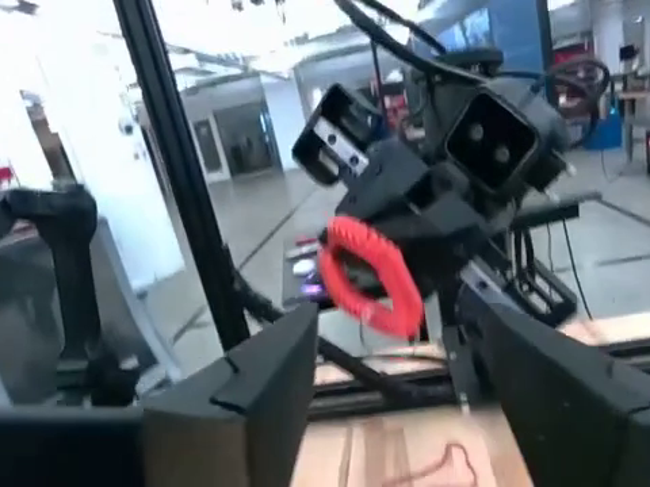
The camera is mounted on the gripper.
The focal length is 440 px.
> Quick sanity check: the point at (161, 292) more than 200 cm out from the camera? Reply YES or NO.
YES
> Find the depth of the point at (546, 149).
21.2 cm
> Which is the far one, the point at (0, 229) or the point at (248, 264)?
the point at (248, 264)
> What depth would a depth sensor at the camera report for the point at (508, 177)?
22.4 cm
